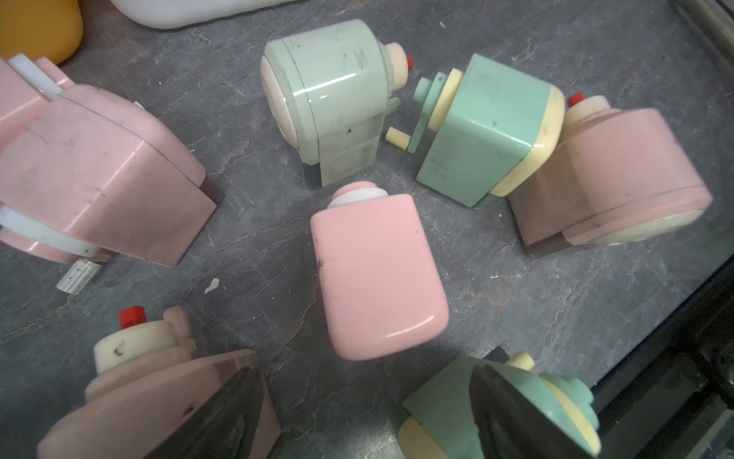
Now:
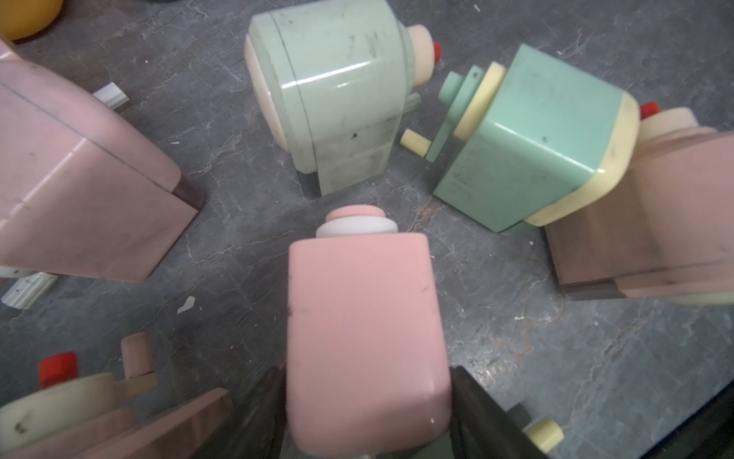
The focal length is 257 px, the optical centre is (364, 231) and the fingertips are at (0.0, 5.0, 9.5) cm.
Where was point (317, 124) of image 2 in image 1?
[321, 122]
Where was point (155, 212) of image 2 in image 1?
[186, 204]
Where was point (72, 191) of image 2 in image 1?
[133, 182]
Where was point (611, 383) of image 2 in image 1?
[573, 323]
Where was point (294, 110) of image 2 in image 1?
[303, 112]
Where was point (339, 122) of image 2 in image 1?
[338, 120]
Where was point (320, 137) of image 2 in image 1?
[323, 132]
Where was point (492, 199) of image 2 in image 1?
[463, 178]
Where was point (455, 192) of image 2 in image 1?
[433, 175]
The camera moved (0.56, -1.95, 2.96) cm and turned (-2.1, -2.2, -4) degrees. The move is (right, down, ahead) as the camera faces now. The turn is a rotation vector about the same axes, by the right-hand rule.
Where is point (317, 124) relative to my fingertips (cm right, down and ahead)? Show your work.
In image 1: (321, 122)
Lens distortion: small
Corrected for the turn = (321, 122) rotated by (2.1, 2.2, 4) degrees = (339, 109)
Disparity in x = 339 − 317 = 22 px
Pixels from centre = 339 − 364 = -25 px
Depth = (focal length × move right − pixels from centre × move ahead) ÷ disparity = (257 × 0.56 − (-25) × 2.96) ÷ 22 = (143.92 − (-74)) ÷ 22 = 217.92 ÷ 22 = 9.9 cm
Right of the camera ≈ -1.8 cm
Down from the camera ≈ -3.9 cm
From the fingertips = (right, down, depth) − fingertips = (-1.8, -3.9, 9.9) − (0.0, 5.0, 9.5) = (-1.8, -8.9, 0.4) cm
Would the fingertips close on that exact spot? no
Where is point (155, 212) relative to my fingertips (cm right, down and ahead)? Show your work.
In image 1: (186, 204)
Lens distortion: small
Corrected for the turn = (186, 204) rotated by (2.1, 2.2, 4) degrees = (202, 183)
Disparity in x = 202 − 155 = 47 px
Pixels from centre = 202 − 364 = -162 px
Depth = (focal length × move right − pixels from centre × move ahead) ÷ disparity = (257 × 0.56 − (-162) × 2.96) ÷ 47 = (143.92 − (-479.52)) ÷ 47 = 623.44 ÷ 47 = 13.3 cm
Right of the camera = (x − centre x) × depth ÷ focal length = (155 − 364) × 13.3 ÷ 257 = -10.8 cm
Down from the camera = (y − centre y) × depth ÷ focal length = (212 − 231) × 13.3 ÷ 257 = -1.0 cm
From the fingertips = (right, down, depth) − fingertips = (-10.8, -1.0, 13.3) − (0.0, 5.0, 9.5) = (-10.8, -6.0, 3.8) cm
Would the fingertips close on that exact spot? no
